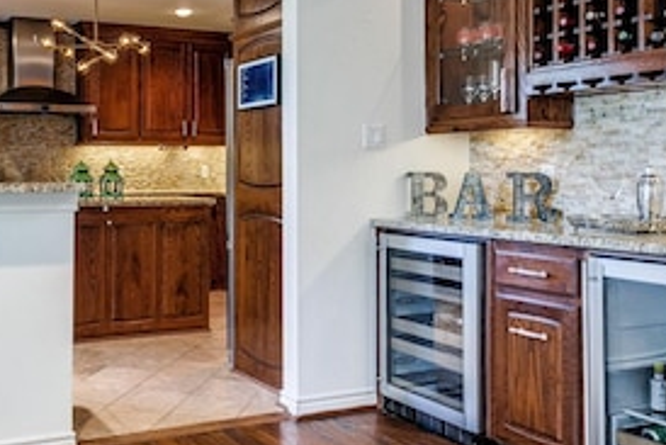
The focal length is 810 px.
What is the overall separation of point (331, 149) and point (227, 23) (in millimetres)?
3556

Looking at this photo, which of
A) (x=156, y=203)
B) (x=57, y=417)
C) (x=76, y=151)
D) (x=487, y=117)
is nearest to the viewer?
(x=57, y=417)

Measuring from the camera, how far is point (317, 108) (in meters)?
3.76

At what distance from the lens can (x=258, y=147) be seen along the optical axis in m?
4.13

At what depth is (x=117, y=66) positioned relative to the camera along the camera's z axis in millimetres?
6739

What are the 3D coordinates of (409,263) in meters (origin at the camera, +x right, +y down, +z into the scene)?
(0.32, 0.18, 3.81)

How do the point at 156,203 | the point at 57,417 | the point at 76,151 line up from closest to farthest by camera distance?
the point at 57,417 → the point at 156,203 → the point at 76,151

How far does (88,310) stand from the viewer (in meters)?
5.34

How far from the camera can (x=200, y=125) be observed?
713 centimetres

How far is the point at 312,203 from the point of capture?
3775 mm

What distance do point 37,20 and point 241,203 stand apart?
3.16m

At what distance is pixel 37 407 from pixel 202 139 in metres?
4.31

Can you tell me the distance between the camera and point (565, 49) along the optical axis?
347 cm

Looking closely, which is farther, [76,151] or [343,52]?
[76,151]

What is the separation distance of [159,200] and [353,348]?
85.5 inches

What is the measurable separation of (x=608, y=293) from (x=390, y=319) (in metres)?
1.17

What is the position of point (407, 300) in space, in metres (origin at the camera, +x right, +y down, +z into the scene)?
(0.31, 0.35, 3.86)

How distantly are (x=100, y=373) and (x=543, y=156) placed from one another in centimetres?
256

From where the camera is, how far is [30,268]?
120 inches

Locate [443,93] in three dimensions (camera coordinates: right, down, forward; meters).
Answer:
(0.51, -0.63, 4.02)

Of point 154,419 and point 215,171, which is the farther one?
point 215,171

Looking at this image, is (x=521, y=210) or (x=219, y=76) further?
(x=219, y=76)

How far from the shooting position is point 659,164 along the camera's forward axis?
347cm
